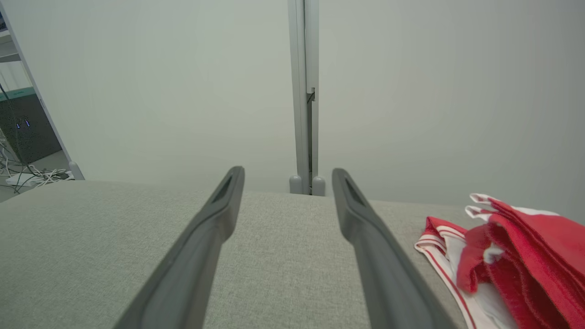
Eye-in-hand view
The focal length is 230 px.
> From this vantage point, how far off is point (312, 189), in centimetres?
Around 67.9 centimetres
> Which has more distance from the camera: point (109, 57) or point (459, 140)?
Point (109, 57)
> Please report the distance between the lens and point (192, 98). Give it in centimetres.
Around 65.0 centimetres
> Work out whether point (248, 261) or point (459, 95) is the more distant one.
Point (459, 95)
